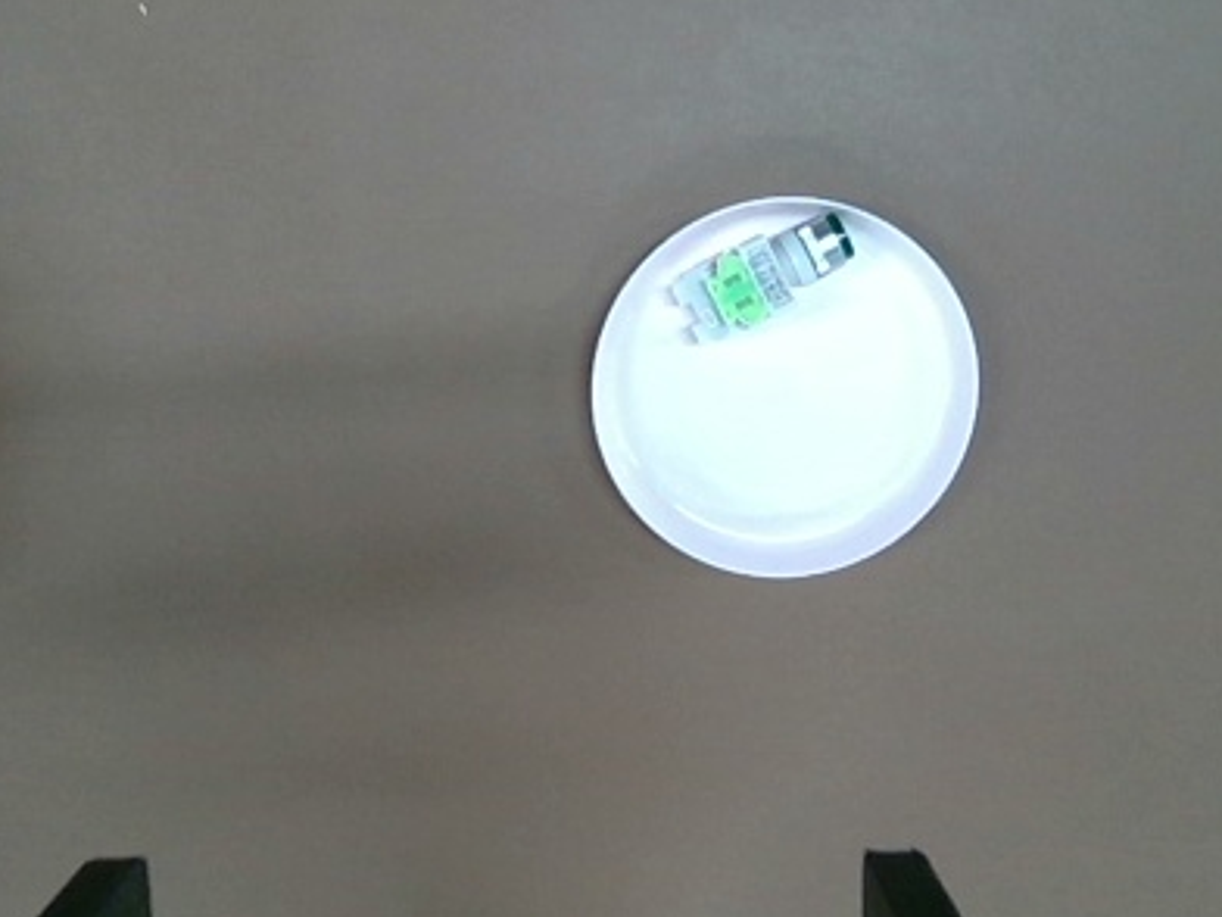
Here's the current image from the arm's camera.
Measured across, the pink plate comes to 18.6 cm.
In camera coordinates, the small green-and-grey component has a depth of 55.4 cm.
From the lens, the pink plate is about 60.0 cm away.
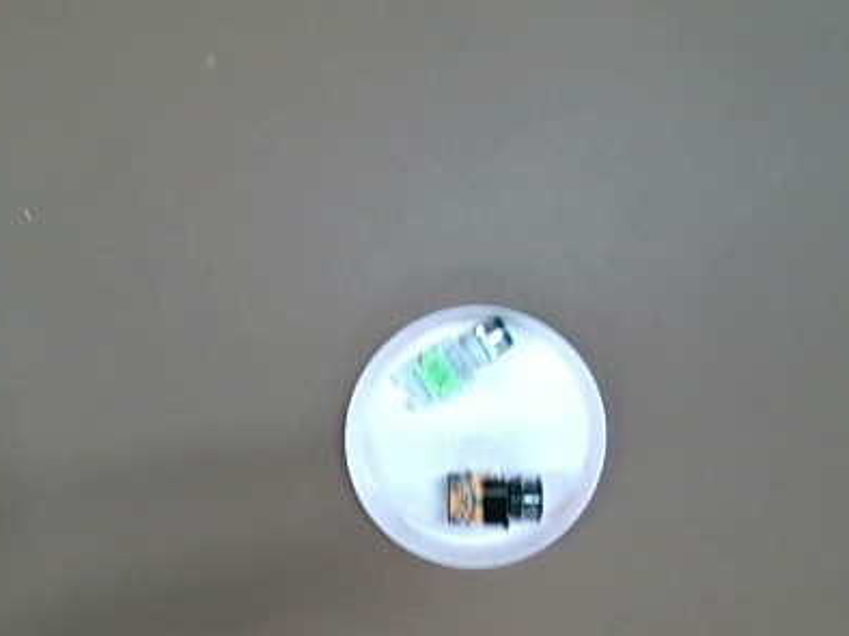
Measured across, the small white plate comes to 18.4 cm.
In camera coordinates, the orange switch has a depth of 60.1 cm.
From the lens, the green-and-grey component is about 56.9 cm away.
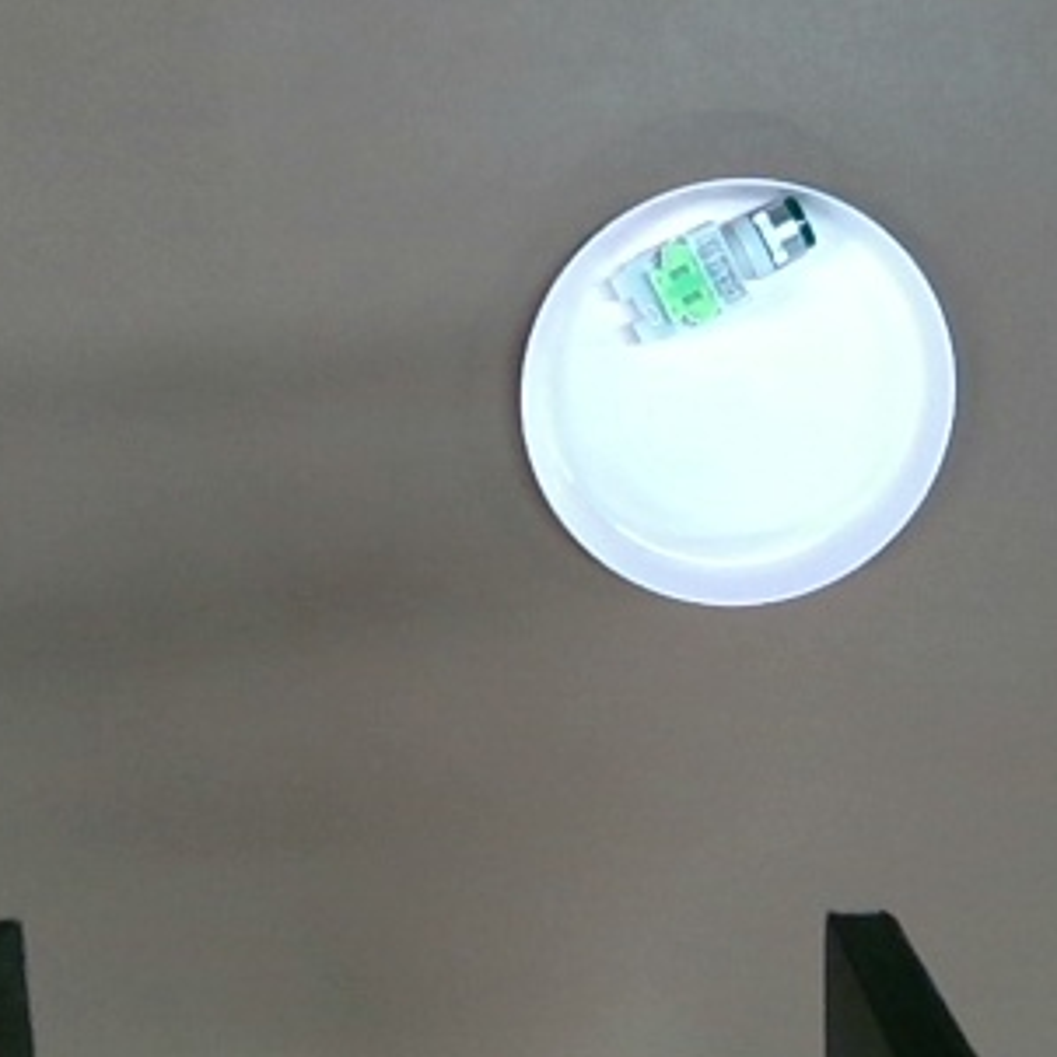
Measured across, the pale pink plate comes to 18.6 cm.
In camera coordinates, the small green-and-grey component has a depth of 55.3 cm.
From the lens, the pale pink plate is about 59.9 cm away.
